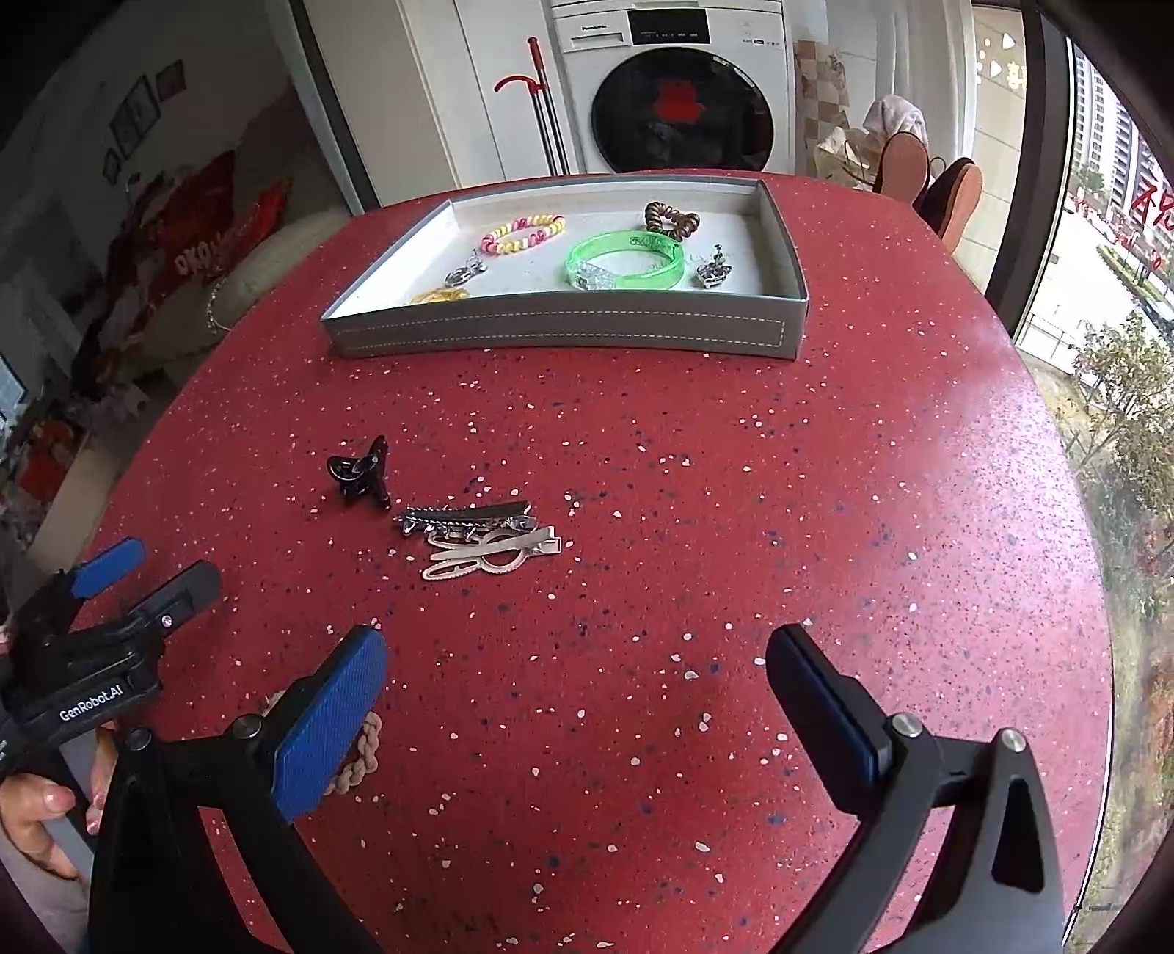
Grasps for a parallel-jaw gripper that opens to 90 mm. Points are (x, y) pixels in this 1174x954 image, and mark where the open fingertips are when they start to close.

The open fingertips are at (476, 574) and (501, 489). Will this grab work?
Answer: Yes

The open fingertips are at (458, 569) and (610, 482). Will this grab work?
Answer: No

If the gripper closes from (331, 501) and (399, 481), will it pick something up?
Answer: Yes

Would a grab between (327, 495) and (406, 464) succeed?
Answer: Yes

